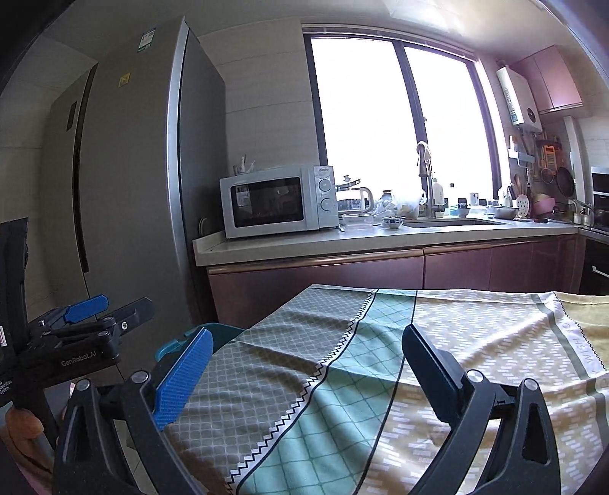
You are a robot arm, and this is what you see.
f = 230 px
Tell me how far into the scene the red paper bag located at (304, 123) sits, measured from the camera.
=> Not visible.
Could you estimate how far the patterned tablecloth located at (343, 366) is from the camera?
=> 257 mm.
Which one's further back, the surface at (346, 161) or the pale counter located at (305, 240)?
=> The surface at (346, 161).
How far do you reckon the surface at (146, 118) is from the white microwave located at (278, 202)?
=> 586 mm.
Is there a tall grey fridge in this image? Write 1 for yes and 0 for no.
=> 1
